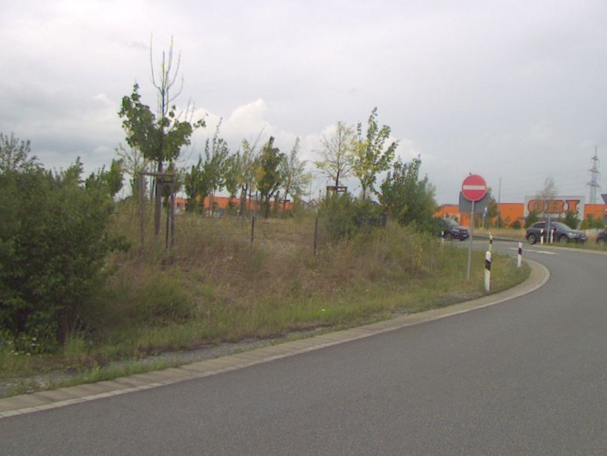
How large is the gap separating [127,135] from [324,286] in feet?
20.2

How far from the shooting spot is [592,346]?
9614 millimetres

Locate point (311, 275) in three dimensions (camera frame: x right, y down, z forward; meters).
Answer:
(0.20, 1.23, 18.24)

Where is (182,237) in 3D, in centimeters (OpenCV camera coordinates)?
(-282, 23, 1577)

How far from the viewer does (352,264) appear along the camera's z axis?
20.3 metres

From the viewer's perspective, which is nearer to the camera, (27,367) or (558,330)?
(27,367)

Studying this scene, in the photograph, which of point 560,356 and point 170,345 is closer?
point 560,356

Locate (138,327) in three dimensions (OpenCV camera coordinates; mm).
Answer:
(-2871, 1668, 11651)

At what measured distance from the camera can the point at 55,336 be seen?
9.88 meters

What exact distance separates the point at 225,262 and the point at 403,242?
12931 mm

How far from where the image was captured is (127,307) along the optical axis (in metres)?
12.1

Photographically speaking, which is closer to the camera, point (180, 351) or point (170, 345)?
point (180, 351)

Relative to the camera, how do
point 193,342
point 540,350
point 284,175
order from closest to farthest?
point 540,350, point 193,342, point 284,175

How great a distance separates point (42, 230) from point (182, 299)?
4.09 meters

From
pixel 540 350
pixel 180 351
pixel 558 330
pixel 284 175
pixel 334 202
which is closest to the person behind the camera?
pixel 180 351

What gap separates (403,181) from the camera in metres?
37.9

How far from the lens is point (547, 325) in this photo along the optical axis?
11.9 m

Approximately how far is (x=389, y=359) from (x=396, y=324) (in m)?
3.27

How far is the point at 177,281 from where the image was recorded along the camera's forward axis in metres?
14.2

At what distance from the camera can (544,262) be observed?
2883 centimetres

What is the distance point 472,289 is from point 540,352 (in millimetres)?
8838

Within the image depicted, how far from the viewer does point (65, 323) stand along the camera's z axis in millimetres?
10412

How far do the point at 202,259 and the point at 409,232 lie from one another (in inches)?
690
